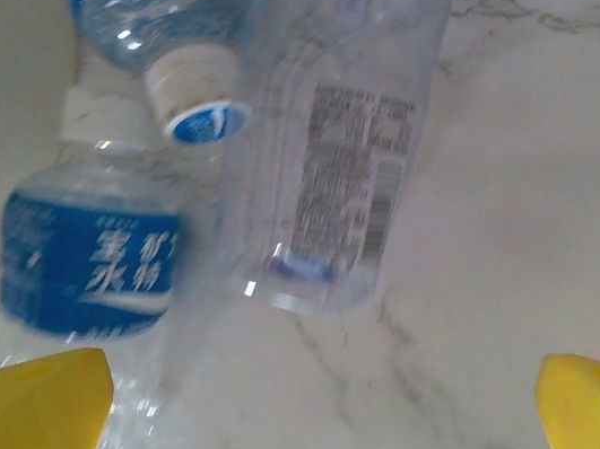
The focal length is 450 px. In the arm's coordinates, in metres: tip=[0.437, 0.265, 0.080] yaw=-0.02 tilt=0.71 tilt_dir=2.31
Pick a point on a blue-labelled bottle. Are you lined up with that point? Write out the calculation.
Blue-labelled bottle: at (90, 261)
Going straight down, the gripper lands at: (419, 324)
Offset right in the image ≈ -0.097 m
Offset up in the image ≈ 0.020 m
Image right, in the arm's axes = (cos(yaw), sin(yaw)) = (cos(-0.02), sin(-0.02)) = (1.000, -0.020)
Image up, in the arm's axes = (-sin(yaw), cos(yaw)) = (0.020, 1.000)
Move = offset right × image right + offset up × image up = -0.097 × (1.000, -0.020) + 0.020 × (0.020, 1.000) = (-0.097, 0.022) m
Goal = tip + move = (0.437, 0.265) + (-0.097, 0.022) = (0.340, 0.287) m
Distance to move = √((-0.097)² + 0.022²) = 0.099 m
Lined up (within 0.02 m)? 0.099 ≥ 0.02, so no
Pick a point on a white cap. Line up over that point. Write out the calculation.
White cap: at (192, 81)
Going straight down, the gripper lands at: (419, 324)
Offset right in the image ≈ -0.055 m
Offset up in the image ≈ 0.076 m
Image right, in the arm's axes = (cos(yaw), sin(yaw)) = (cos(-0.02), sin(-0.02)) = (1.000, -0.020)
Image up, in the arm's axes = (-sin(yaw), cos(yaw)) = (0.020, 1.000)
Move = offset right × image right + offset up × image up = -0.055 × (1.000, -0.020) + 0.076 × (0.020, 1.000) = (-0.053, 0.077) m
Goal = tip + move = (0.437, 0.265) + (-0.053, 0.077) = (0.384, 0.342) m
Distance to move = √((-0.053)² + 0.077²) = 0.093 m
Lined up to begin with (within 0.02 m)? 0.093 ≥ 0.02, so no
